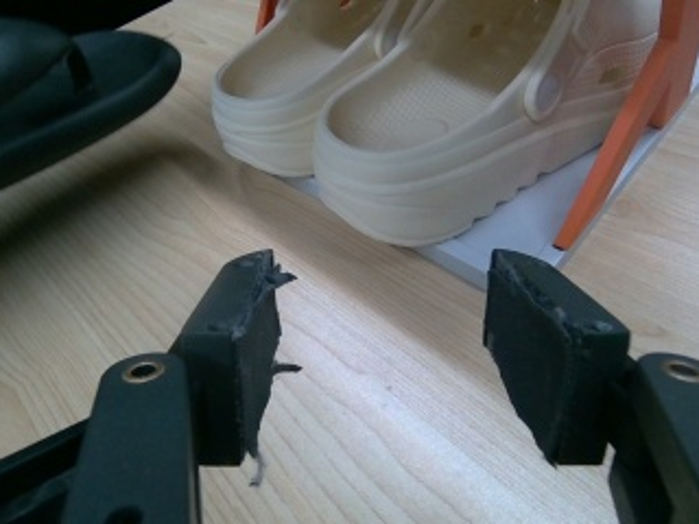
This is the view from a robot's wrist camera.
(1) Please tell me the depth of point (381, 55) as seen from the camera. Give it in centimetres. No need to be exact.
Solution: It's 25 centimetres away.
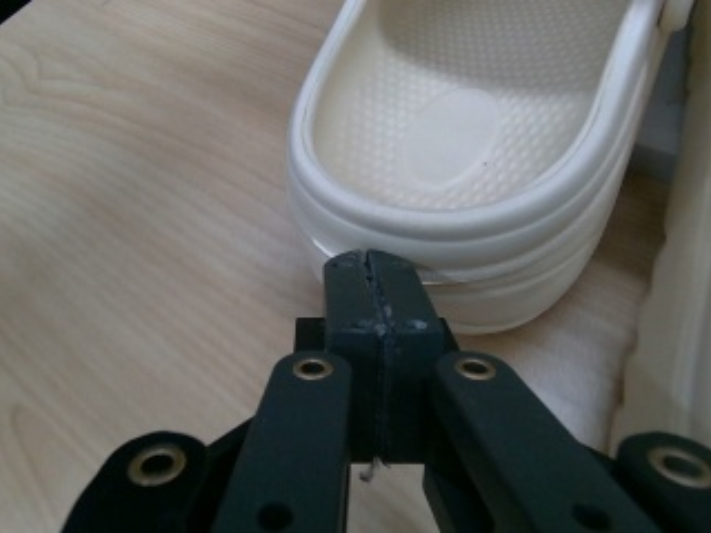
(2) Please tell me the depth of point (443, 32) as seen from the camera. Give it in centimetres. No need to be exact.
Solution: It's 17 centimetres away.
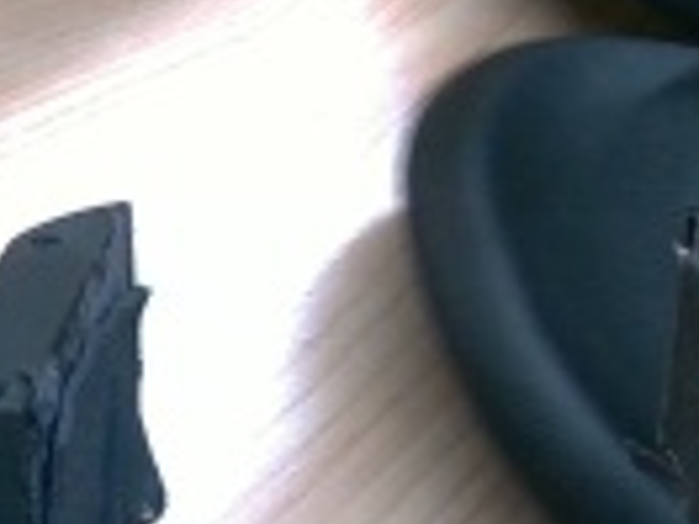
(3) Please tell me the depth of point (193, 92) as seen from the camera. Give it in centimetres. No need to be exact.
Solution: It's 20 centimetres away.
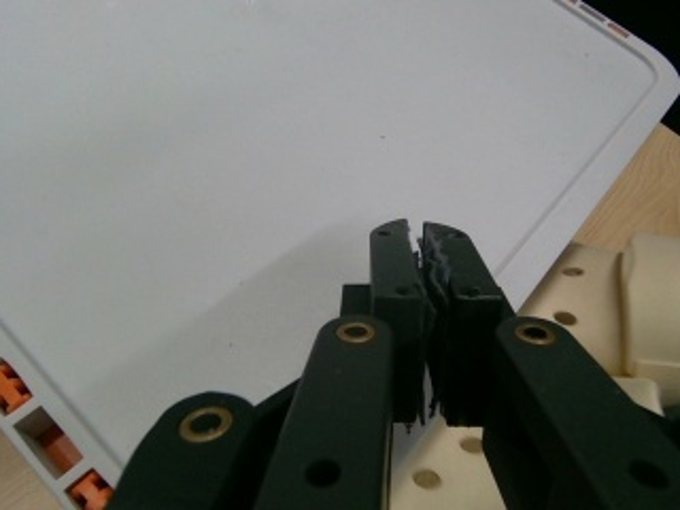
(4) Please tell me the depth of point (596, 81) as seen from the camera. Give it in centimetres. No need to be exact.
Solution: It's 16 centimetres away.
